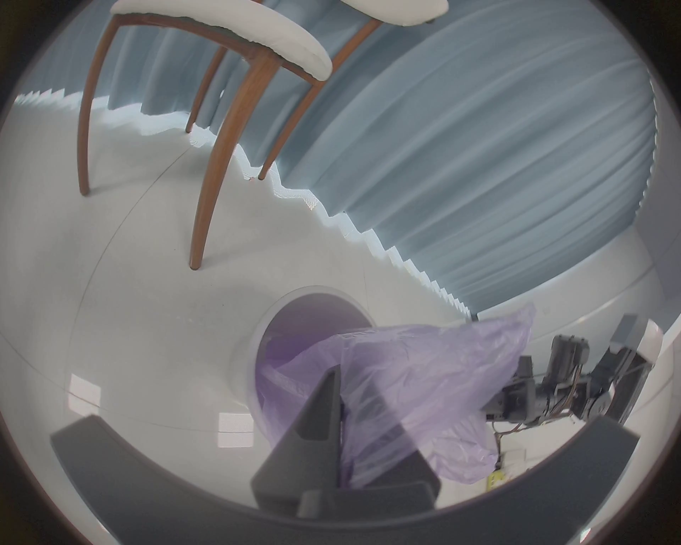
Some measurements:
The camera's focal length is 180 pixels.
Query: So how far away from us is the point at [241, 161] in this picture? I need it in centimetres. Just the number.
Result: 57.2
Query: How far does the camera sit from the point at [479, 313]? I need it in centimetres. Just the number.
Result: 214.0
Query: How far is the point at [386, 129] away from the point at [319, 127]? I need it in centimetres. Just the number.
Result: 22.2
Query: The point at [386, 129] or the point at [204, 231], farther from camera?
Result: point at [386, 129]
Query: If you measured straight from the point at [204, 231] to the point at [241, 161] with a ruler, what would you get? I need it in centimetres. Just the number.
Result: 47.7
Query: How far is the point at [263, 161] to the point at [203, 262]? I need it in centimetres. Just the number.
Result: 41.4
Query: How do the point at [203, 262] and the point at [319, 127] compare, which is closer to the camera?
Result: point at [203, 262]
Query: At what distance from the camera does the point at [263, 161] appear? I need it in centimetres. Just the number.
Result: 55.7
